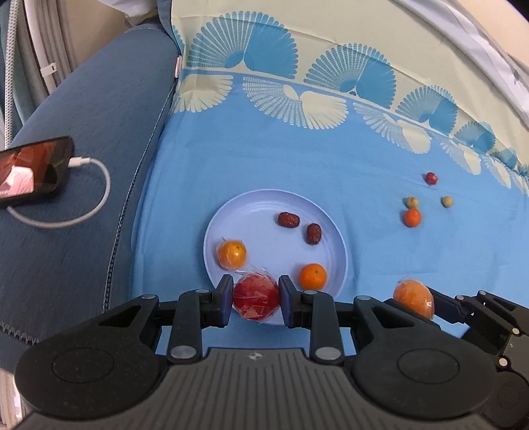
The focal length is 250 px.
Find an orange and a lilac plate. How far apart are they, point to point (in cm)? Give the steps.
Orange: pixel (313, 275), depth ≈ 31.1 cm
Lilac plate: pixel (280, 250), depth ≈ 35.2 cm
Offset across the image ≈ 5.0 cm
Depth offset = 35.2 − 31.1 = 4.1 cm
Straight-line distance = √(offset across the image² + depth offset²) = √(5.0² + 4.1²) = 6.5 cm
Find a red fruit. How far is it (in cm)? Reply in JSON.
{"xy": [256, 293], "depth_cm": 13.3}
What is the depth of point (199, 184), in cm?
39.3
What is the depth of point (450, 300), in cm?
14.2
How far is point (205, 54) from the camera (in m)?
0.474
